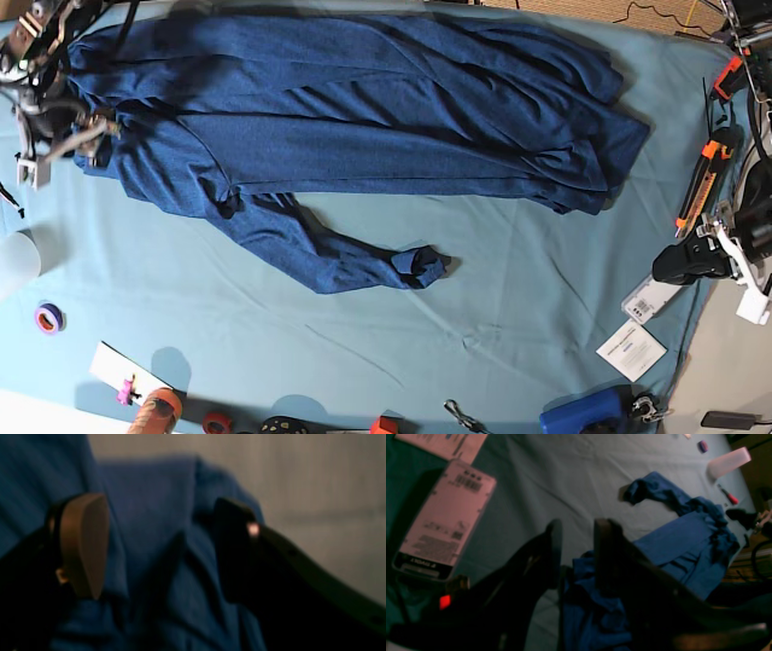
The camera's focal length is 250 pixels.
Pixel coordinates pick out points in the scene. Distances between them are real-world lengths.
spatial distance the spot at column 107, row 446 to the spot at column 215, row 589 = 4.4 inches
true distance the spot at column 328, row 476 to the spot at column 123, row 444 = 5.2 inches
depth at the spot at column 215, row 589 = 5.9 inches
sensor-to-spot at column 328, row 476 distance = 6.5 inches
range to the spot at column 129, row 620 = 5.6 inches
the spot at column 176, row 625 to the spot at column 129, row 620 straight line = 1.1 inches
